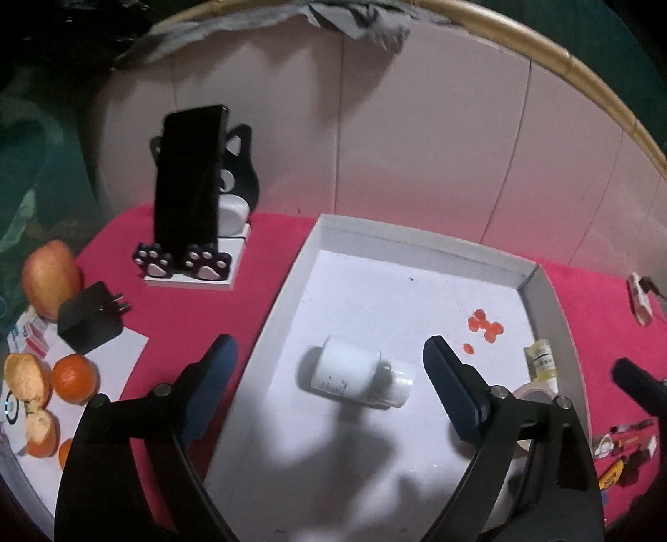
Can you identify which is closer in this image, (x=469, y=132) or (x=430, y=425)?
(x=430, y=425)

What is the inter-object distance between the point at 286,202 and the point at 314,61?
0.17m

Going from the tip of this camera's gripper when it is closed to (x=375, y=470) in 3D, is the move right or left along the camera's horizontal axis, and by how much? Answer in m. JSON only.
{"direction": "right", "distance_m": 0.028}

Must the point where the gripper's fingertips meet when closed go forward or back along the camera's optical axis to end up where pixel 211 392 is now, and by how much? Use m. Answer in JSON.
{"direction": "back", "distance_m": 0.051}

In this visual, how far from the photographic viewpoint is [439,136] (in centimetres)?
21.6

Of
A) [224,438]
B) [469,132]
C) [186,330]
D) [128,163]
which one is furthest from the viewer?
[128,163]

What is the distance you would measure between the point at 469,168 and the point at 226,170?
0.830 ft

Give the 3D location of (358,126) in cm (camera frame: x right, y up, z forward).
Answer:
(2.8, 14.5, 22.3)

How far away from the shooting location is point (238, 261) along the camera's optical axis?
0.24m

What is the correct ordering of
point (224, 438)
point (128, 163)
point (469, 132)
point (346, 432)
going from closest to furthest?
1. point (224, 438)
2. point (346, 432)
3. point (469, 132)
4. point (128, 163)

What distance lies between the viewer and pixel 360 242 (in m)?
0.25

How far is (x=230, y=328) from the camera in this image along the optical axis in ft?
0.63

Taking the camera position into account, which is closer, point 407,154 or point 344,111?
point 344,111

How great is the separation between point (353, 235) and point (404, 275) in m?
0.06

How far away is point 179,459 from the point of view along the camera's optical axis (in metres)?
0.04

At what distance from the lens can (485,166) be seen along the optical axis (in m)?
0.23

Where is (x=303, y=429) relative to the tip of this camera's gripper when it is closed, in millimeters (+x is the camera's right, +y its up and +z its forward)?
(-17, -64, 10)

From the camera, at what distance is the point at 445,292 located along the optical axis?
0.756 ft

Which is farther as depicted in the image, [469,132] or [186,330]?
[469,132]

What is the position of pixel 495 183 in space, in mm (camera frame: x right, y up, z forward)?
(188, 101, 235)

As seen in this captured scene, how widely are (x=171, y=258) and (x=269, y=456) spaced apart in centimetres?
17.7

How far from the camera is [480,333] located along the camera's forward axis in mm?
197

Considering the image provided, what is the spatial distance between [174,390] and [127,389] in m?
0.14

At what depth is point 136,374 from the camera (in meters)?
0.15

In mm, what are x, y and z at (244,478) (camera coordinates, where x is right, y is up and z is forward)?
(-52, -124, 112)

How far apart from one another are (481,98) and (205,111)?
0.27 m

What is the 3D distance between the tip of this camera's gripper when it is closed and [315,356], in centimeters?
5.6
